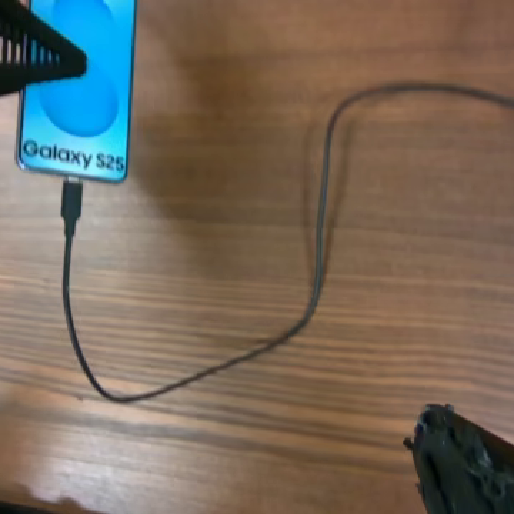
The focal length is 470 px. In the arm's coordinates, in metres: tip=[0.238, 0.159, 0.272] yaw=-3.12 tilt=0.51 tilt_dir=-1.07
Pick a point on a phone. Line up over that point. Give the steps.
Phone: at (74, 109)
Going straight down, the gripper lands at: (283, 308)
Error right in the picture ≈ -0.118 m
Error up in the picture ≈ 0.129 m
Picture right, in the arm's axes = (cos(yaw), sin(yaw)) = (cos(-3.12), sin(-3.12)) = (-1.000, -0.022)
Picture up, in the arm's axes = (-sin(yaw), cos(yaw)) = (0.022, -1.000)
Move = error right × picture right + error up × picture up = -0.118 × (-1.000, -0.022) + 0.129 × (0.022, -1.000) = (0.121, -0.126) m
Target = tip + move = (0.238, 0.159) + (0.121, -0.126) = (0.359, 0.033) m
Distance to move = √(0.121² + (-0.126)²) = 0.175 m
Already lined up (within 0.02 m)? 0.175 ≥ 0.02, so no
